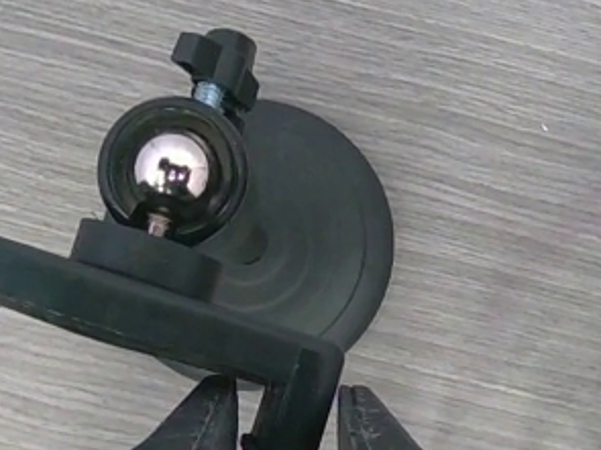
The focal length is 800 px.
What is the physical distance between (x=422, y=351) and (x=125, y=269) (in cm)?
19.9

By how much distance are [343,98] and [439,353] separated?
0.353 ft

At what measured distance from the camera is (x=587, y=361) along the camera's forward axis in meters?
0.31

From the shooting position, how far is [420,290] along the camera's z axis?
315 mm

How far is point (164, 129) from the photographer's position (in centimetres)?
14.2

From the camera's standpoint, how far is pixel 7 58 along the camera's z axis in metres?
0.33

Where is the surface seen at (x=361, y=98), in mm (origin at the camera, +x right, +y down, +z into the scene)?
(24, -49, 323)

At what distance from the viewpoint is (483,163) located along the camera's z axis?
0.32 metres

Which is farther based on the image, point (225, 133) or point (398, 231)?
point (398, 231)

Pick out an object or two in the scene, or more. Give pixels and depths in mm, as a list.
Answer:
- clamp (108, 306): 127 mm

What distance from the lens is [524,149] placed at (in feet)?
1.05

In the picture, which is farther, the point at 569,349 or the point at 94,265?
the point at 569,349

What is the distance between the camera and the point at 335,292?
303 mm

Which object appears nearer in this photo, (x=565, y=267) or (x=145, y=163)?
(x=145, y=163)

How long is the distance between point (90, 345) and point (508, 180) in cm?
17.8

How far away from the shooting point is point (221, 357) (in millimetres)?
127

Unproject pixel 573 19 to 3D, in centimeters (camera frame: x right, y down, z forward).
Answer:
(10.9, -8.1, 32.6)

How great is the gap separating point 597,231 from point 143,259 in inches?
9.16
